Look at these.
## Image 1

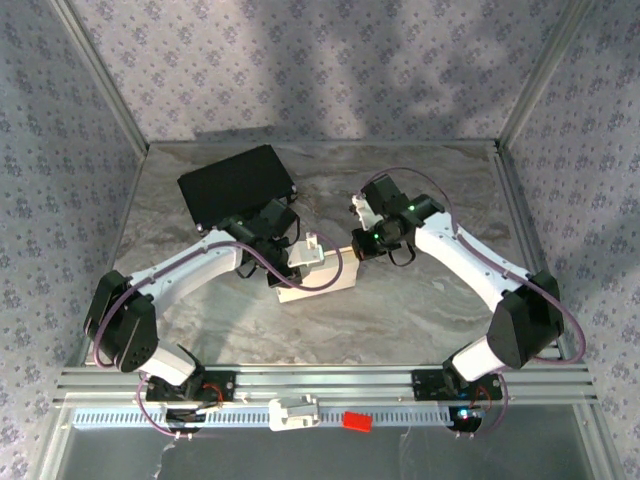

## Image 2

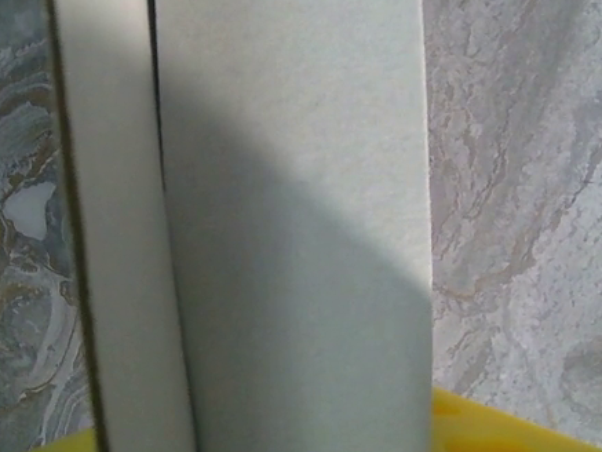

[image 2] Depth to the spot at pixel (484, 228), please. The spot at pixel (484, 228) sits about 196 millimetres away.
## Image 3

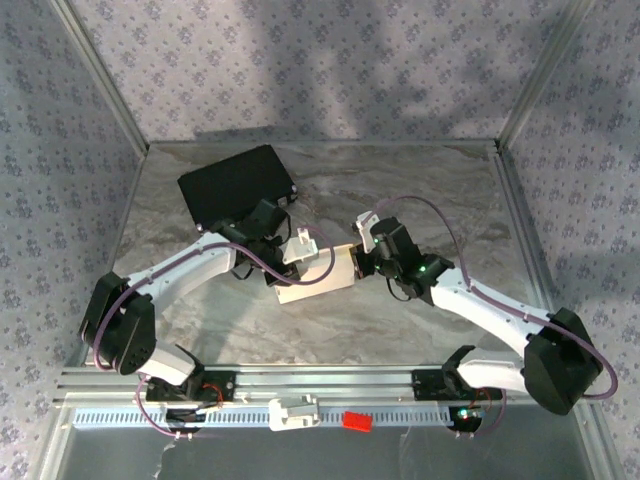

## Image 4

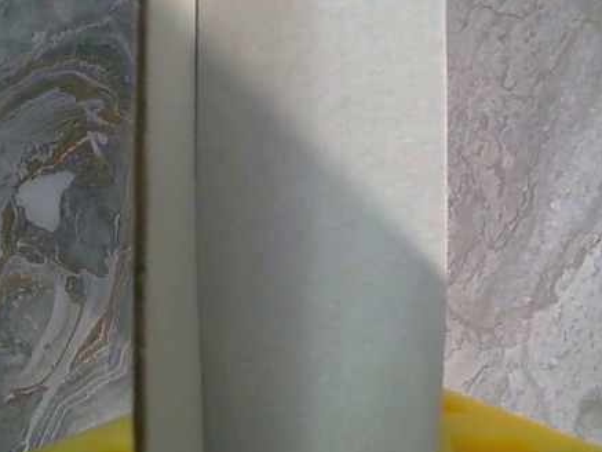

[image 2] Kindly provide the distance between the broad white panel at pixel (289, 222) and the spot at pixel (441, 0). Approximately 164 millimetres.
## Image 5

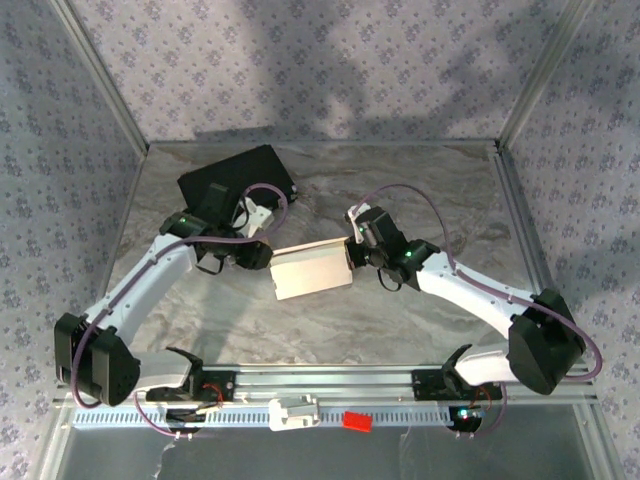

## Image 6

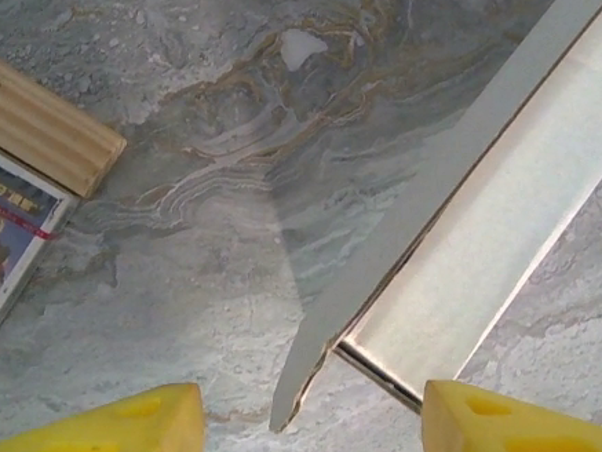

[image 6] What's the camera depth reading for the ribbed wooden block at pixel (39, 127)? I'd estimate 214 millimetres.
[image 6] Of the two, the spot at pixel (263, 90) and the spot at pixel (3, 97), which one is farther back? Farther: the spot at pixel (263, 90)
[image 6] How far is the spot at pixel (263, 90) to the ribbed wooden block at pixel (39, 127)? Estimated: 96 millimetres.
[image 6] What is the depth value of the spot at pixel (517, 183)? Somewhere near 128 millimetres.
